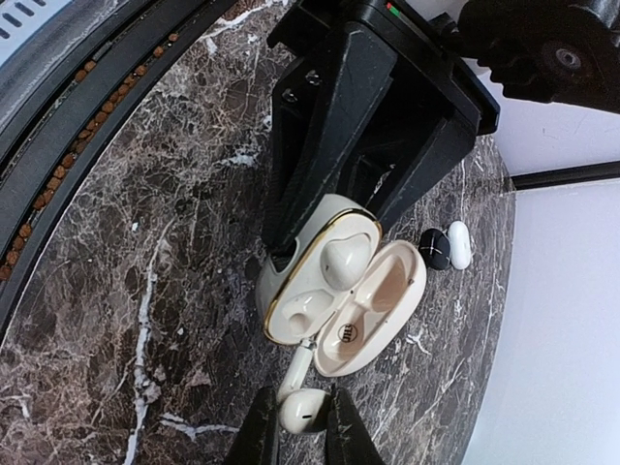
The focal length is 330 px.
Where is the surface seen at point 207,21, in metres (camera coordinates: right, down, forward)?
(-0.072, -0.164, 0.215)

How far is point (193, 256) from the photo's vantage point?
0.672 feet

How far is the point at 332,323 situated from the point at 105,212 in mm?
144

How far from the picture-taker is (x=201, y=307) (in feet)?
0.67

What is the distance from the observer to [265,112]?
24.7 centimetres

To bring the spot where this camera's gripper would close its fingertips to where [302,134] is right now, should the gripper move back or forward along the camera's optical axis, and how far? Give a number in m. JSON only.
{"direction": "forward", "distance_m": 0.039}

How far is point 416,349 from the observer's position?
0.36 m

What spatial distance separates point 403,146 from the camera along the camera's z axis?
128 millimetres

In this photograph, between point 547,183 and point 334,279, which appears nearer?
point 334,279

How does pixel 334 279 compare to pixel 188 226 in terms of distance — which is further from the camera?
pixel 188 226

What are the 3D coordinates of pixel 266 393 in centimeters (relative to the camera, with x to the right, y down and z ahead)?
(-0.9, 4.5, 8.5)

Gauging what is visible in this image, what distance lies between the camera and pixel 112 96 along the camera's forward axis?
0.18 m

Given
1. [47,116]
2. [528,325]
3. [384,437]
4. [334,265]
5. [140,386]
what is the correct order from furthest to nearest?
[528,325] > [384,437] > [140,386] > [47,116] > [334,265]

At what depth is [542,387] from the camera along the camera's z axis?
473 millimetres

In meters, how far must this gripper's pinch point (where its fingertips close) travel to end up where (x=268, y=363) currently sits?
0.15

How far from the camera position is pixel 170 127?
7.76 inches

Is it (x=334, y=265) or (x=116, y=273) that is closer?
(x=334, y=265)

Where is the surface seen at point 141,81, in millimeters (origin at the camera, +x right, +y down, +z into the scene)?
(-104, -99, 185)

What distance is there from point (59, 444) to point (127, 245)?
5.26 inches

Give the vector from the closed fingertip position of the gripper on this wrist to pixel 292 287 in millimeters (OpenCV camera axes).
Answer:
(-3, -35, 9)

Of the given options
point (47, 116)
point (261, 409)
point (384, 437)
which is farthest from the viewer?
point (384, 437)

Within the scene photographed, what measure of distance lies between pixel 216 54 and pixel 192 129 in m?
0.07

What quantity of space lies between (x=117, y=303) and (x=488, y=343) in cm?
60.8

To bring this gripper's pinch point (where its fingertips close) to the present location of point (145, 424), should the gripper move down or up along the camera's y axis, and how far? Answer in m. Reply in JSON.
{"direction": "down", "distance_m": 0.070}

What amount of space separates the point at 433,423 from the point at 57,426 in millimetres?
450

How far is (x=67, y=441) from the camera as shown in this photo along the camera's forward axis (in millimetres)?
138

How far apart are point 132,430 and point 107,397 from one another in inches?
1.12
